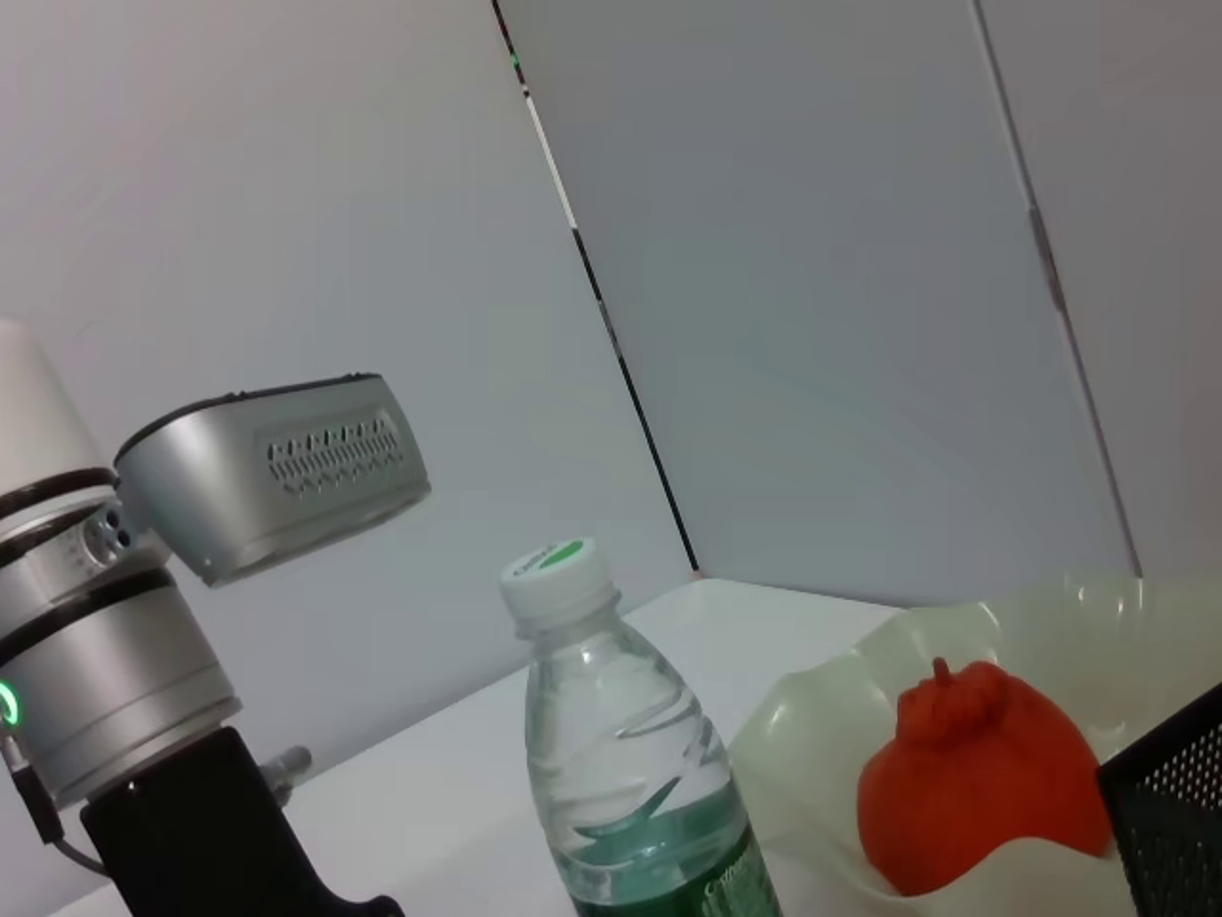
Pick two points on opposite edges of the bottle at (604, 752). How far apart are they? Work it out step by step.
Physical span ≈ 5.6 cm
Opposite edges: (528, 779), (707, 716)
Span in pixels = √((707 − 528)² + (779 − 716)²) = 190 px
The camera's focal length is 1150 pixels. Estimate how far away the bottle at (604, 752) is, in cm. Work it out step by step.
Distance = focal length × physical span / span in pixels = 1150 × 5.6 / 190 = 33.9 cm
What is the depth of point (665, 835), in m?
0.331
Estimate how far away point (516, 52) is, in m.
0.835
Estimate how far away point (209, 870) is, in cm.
30.2
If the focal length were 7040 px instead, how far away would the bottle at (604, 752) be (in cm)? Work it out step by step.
Distance = focal length × physical span / span in pixels = 7040 × 5.6 / 190 = 207.5 cm
